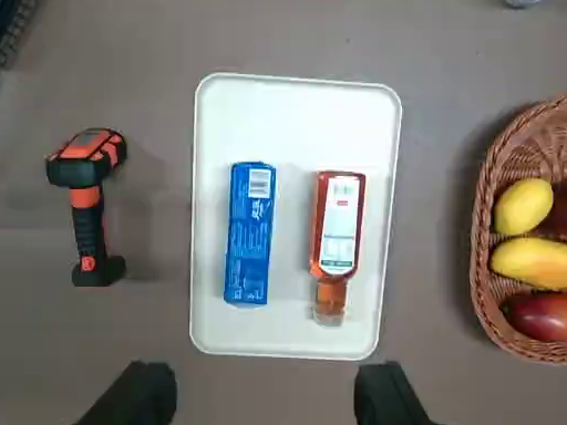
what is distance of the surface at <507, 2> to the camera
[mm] It's roughly 544 mm from the lens.
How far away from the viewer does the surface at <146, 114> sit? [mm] It's roughly 562 mm from the lens.
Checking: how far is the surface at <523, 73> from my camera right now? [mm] I'd say 556 mm.
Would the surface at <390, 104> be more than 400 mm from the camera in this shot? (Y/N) Y
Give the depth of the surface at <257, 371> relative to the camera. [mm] Close to 606 mm.
